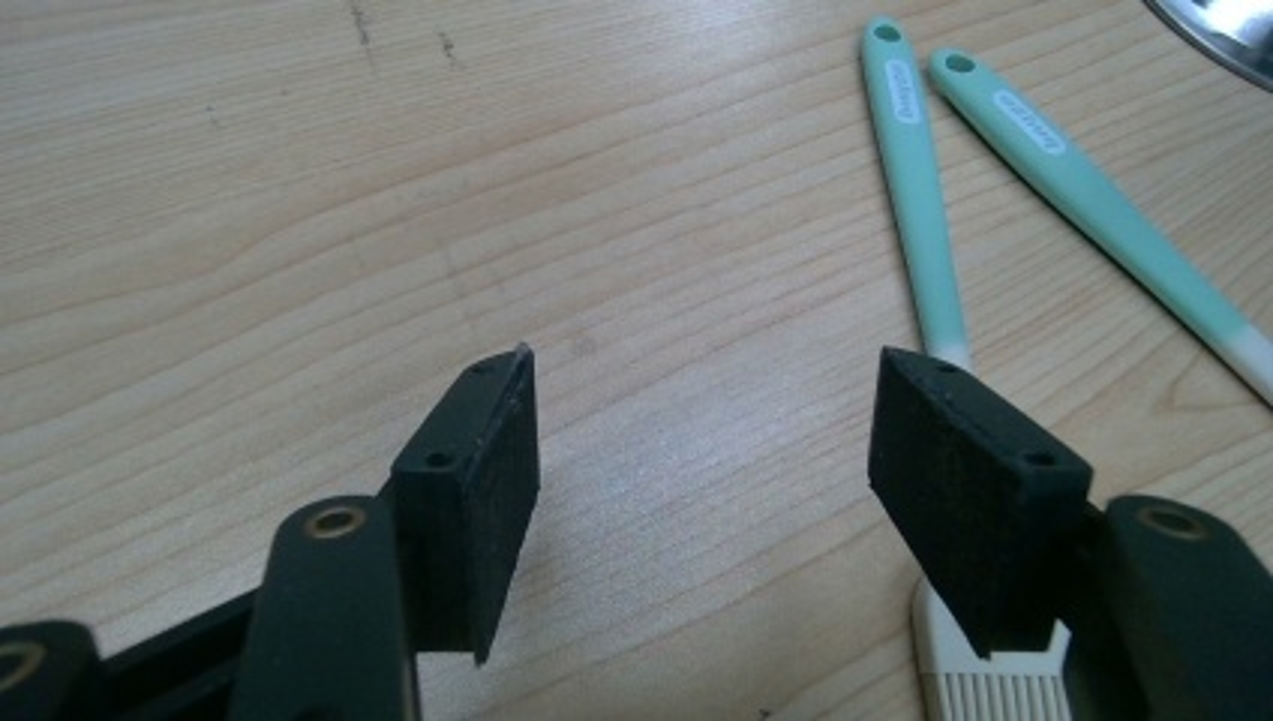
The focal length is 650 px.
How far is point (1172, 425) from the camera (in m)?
0.144
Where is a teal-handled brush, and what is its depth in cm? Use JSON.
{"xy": [1022, 136], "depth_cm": 16.9}
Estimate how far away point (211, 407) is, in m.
0.133
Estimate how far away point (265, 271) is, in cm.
14.7
